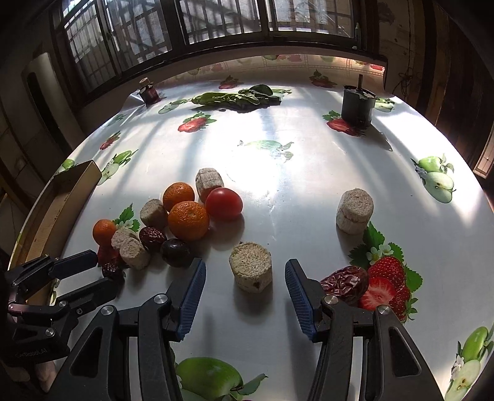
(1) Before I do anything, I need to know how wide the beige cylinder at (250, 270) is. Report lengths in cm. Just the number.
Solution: 2.7
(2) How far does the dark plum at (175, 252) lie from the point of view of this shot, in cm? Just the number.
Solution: 13.8
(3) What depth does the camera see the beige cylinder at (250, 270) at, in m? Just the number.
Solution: 0.119
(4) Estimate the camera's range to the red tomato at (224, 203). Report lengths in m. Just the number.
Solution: 0.158
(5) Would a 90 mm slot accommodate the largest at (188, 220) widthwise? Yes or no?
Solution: yes
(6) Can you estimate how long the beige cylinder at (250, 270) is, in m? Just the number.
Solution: 0.038
